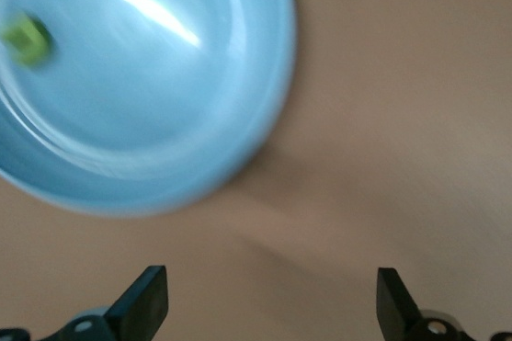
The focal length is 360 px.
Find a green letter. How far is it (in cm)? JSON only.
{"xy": [26, 37], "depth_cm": 19.9}
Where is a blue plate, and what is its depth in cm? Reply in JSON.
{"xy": [135, 66], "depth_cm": 20.4}
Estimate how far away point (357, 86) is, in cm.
21.0
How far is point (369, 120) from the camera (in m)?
0.213
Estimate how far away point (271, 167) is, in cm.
21.7
